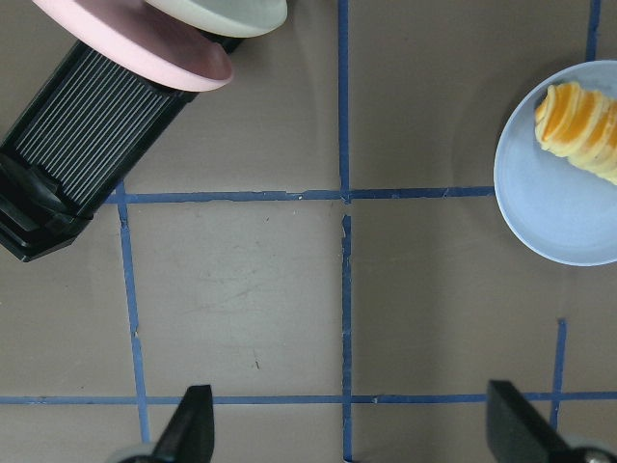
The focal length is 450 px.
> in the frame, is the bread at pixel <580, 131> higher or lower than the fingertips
higher
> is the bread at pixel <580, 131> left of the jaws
no
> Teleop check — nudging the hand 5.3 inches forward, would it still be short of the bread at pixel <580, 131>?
yes
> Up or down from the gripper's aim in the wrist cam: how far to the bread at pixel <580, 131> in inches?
up: 4.8
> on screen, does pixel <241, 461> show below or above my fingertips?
below
